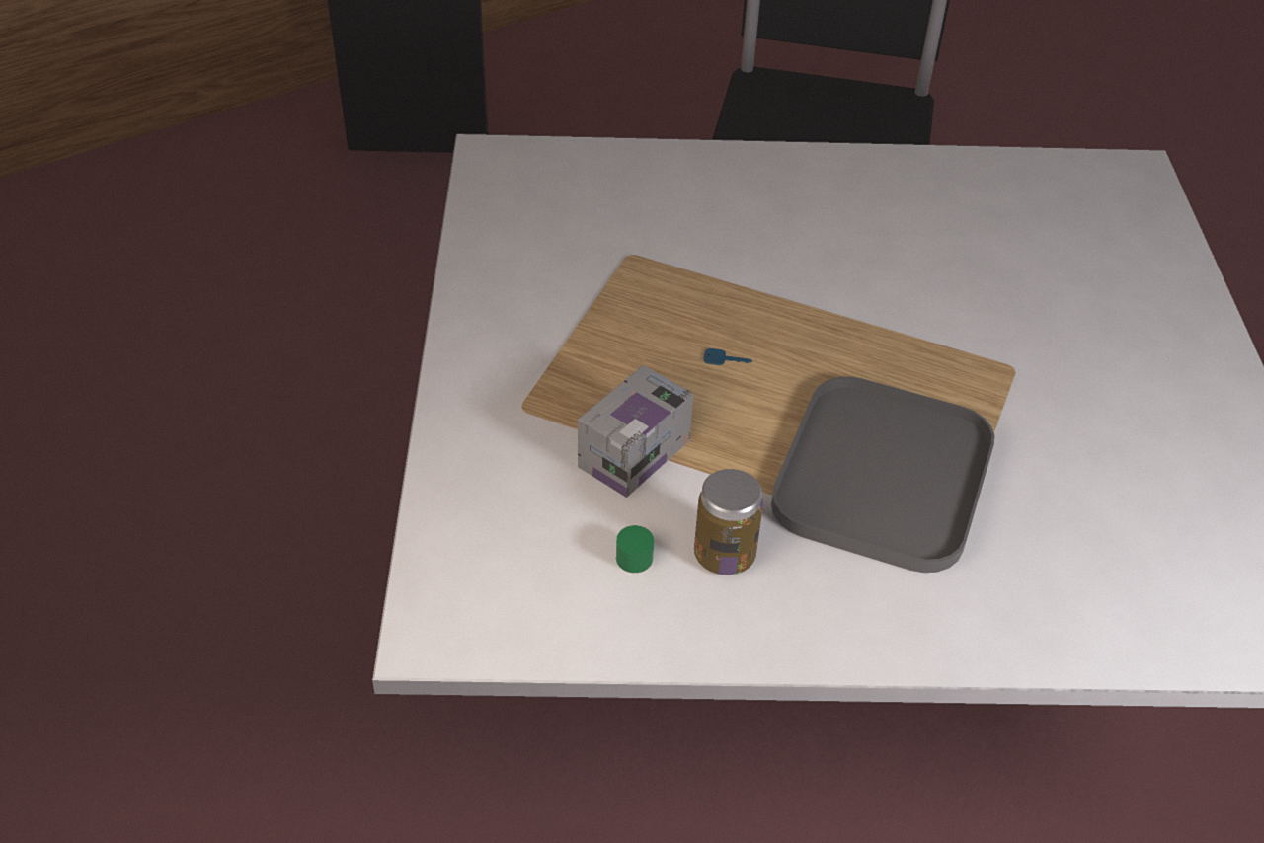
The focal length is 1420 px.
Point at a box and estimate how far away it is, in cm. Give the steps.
Location: (634, 430)
Edge pixels: (586, 472), (681, 387)
Size in the image = √((681 − 586)² + (472 − 387)²) = 127 px
True size ≈ 14.3 cm
Distance from the camera = focal length × true size ÷ size in the image = 1420 × 14.3 ÷ 127 = 159.9 cm
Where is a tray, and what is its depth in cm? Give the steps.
Location: (884, 474)
Edge pixels: (791, 446), (977, 500)
Size in the image = √((977 − 791)² + (500 − 446)²) = 194 px
True size ≈ 21.7 cm
Distance from the camera = focal length × true size ÷ size in the image = 1420 × 21.7 ÷ 194 = 158.8 cm
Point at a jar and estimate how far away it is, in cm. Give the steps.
Location: (728, 521)
Edge pixels: (723, 573), (734, 469)
Size in the image = √((734 − 723)² + (573 − 469)²) = 105 px
True size ≈ 11.3 cm
Distance from the camera = focal length × true size ÷ size in the image = 1420 × 11.3 ÷ 105 = 152.8 cm
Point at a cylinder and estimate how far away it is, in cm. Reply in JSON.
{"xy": [634, 549], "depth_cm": 149.3}
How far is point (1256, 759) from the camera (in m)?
2.445
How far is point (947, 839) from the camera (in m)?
2.324
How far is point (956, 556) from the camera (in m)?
1.518
